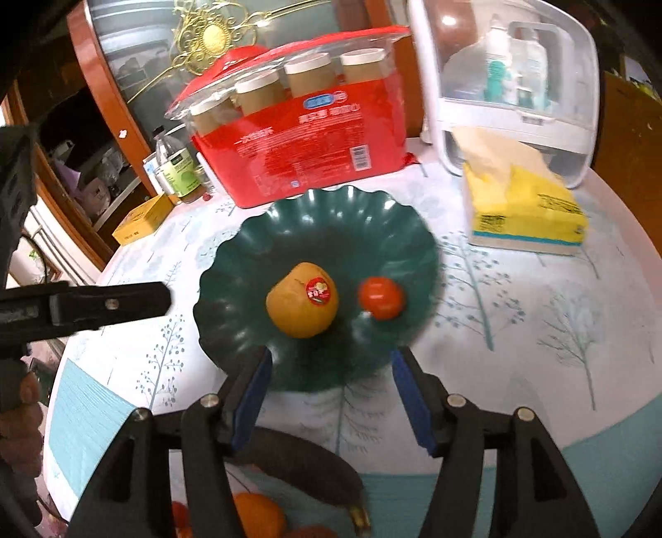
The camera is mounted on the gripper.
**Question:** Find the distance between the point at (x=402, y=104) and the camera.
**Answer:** It's 0.26 metres away.

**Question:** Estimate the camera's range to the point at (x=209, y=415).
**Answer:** It's roughly 0.07 metres from the lens.

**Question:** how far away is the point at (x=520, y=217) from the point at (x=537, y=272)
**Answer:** Somewhere around 0.06 metres.

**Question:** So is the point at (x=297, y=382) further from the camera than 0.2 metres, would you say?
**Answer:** No.

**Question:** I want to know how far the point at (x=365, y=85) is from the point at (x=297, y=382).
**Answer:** That's roughly 0.31 metres.

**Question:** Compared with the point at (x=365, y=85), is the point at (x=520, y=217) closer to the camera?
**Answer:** Yes.

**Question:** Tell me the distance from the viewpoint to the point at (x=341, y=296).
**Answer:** I'd estimate 0.22 metres.

